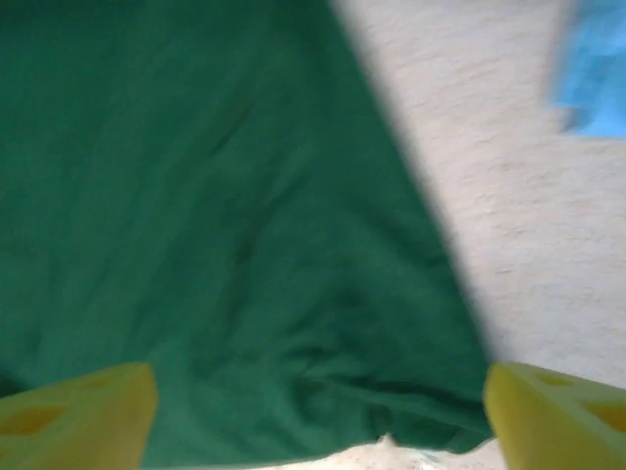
1. Please determine how far apart the blue shirt @ (597, 69) and the green cloth @ (216, 196) are.
I'd say 26.6 centimeters.
2. Work out whether the spot at pixel (9, 300) or the blue shirt @ (597, 69) is the more distant one.
It's the spot at pixel (9, 300).
3. How far would I have to move to get from the spot at pixel (223, 103) to the spot at pixel (382, 291) in a straight line?
Just about 17.7 centimeters.
